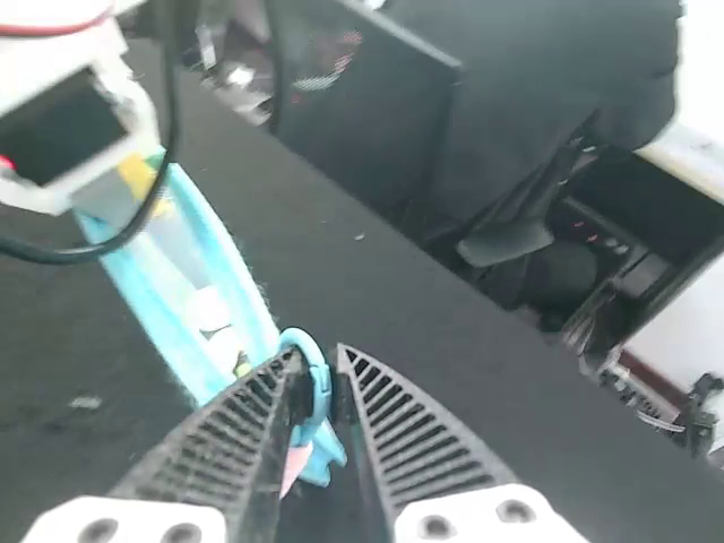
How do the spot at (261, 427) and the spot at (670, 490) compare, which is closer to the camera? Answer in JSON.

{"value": "spot at (261, 427)"}

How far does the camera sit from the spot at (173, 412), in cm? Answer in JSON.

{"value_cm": 32.6}

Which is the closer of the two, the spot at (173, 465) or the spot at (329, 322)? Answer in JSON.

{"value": "spot at (173, 465)"}

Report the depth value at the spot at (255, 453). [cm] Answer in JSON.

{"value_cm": 9.2}

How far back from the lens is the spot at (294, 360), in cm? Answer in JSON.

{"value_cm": 12.7}

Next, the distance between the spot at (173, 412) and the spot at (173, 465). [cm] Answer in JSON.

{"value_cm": 26.0}

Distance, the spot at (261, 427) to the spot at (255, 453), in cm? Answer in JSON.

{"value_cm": 0.8}

